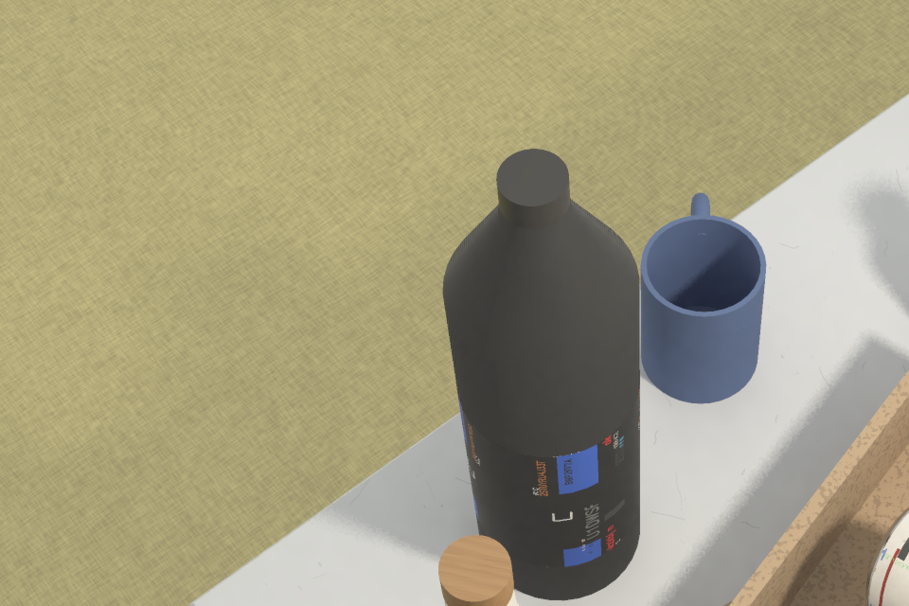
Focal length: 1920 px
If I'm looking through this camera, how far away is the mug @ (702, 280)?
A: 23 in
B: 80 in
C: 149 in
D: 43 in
D
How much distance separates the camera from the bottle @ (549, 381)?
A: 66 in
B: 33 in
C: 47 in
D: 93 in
B
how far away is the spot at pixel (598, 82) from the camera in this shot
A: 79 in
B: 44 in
A
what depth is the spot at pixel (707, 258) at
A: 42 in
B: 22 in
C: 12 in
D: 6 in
A
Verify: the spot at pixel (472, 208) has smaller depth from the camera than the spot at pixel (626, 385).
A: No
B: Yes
A
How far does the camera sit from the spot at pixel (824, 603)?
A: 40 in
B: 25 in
A
